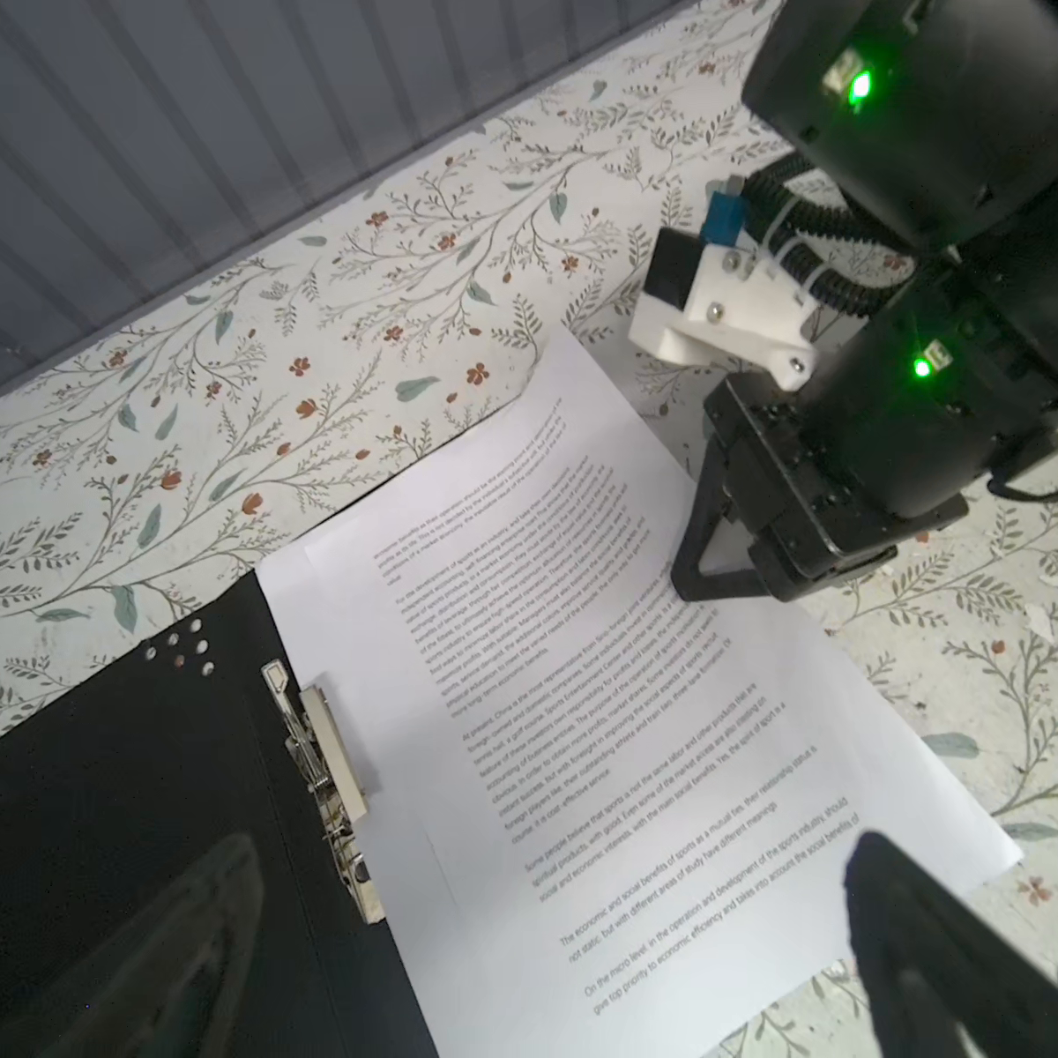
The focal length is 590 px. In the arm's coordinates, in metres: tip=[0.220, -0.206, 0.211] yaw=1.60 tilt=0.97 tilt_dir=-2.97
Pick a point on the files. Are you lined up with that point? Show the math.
Files: pixel (618, 733)
Where the gripper would land if it went straight down: (629, 869)
Error right in the image ≈ -0.001 m
Error up in the image ≈ 0.055 m
Image right, in the arm's axes = (cos(yaw), sin(yaw)) = (cos(1.60), sin(1.60)) = (-0.029, 1.000)
Image up, in the arm's axes = (-sin(yaw), cos(yaw)) = (-1.000, -0.029)
Move = error right × image right + error up × image up = -0.001 × (-0.029, 1.000) + 0.055 × (-1.000, -0.029) = (-0.055, -0.003) m
New position = tip + move = (0.220, -0.206) + (-0.055, -0.003) = (0.165, -0.209) m
Distance to move = √((-0.055)² + (-0.003)²) = 0.055 m
Lined up (within 0.02 m)? 0.055 ≥ 0.02, so no
